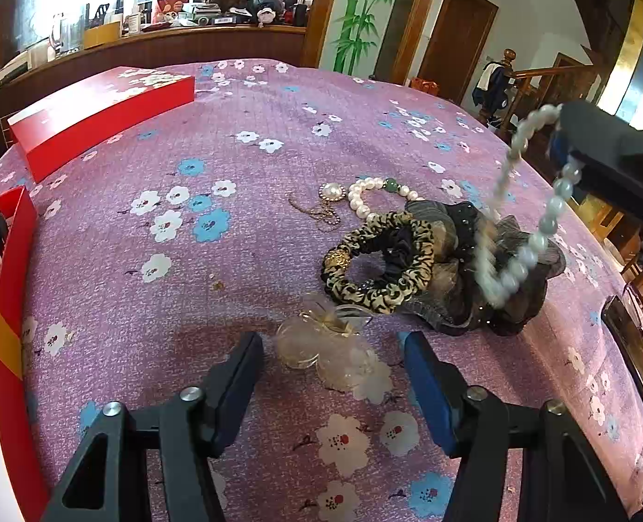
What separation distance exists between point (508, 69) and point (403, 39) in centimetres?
227.6

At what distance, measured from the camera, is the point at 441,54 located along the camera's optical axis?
3.179m

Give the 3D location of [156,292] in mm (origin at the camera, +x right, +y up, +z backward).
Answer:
(-87, -16, -132)

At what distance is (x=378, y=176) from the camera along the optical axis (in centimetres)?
24.4

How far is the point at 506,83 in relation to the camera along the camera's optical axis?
1.842 m

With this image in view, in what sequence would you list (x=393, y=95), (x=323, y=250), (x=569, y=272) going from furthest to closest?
1. (x=393, y=95)
2. (x=569, y=272)
3. (x=323, y=250)

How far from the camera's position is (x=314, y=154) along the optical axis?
9.75 inches

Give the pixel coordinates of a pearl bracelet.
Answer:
[379, 190]

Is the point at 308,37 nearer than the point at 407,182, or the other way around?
the point at 407,182

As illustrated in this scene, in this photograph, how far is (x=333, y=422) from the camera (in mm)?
108

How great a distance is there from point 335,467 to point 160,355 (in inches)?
3.58

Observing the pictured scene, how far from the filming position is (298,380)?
118mm

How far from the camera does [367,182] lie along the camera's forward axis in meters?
0.222

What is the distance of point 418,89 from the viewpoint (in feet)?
10.912

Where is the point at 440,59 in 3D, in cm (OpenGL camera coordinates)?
(174.7, 304.6, -324.3)

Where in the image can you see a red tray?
[12, 278]

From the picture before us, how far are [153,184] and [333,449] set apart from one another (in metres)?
0.210

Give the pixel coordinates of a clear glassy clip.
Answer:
(323, 348)

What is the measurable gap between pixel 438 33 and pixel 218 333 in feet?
15.421

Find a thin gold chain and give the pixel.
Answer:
(322, 215)

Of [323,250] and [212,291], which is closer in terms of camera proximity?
[212,291]

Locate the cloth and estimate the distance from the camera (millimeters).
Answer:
[263,250], 164 millimeters

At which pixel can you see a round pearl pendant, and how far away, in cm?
(333, 192), 20.9 cm
